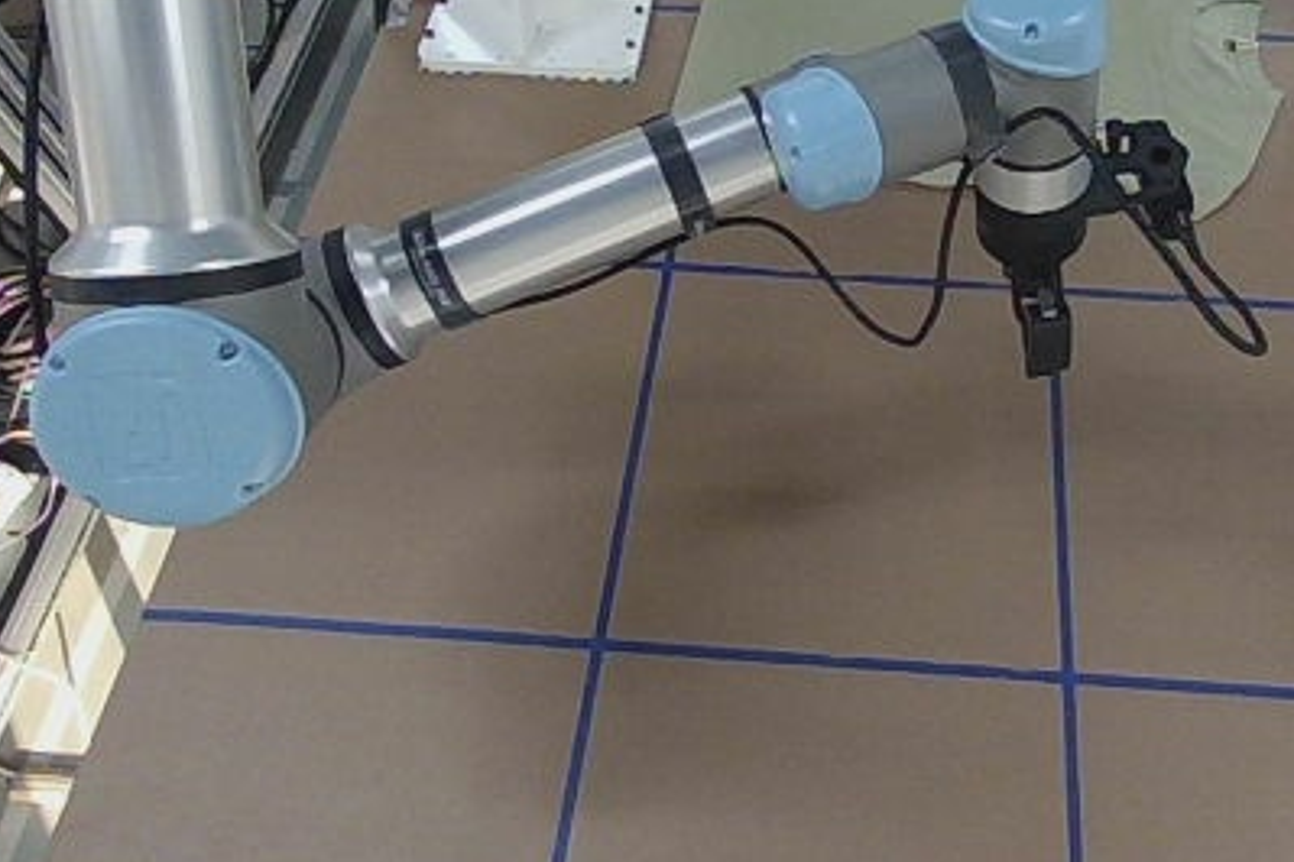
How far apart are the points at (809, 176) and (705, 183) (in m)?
0.132
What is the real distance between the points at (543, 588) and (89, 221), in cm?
56.5
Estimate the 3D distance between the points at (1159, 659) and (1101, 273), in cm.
40.9
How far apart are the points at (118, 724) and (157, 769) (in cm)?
5.5
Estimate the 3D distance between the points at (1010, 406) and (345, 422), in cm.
63.9
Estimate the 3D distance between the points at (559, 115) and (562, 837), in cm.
78.4
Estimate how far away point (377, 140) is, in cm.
135.1
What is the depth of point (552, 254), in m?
0.749
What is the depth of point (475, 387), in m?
1.169
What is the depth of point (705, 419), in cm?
115.1
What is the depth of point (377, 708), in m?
0.990
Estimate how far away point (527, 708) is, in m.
0.993
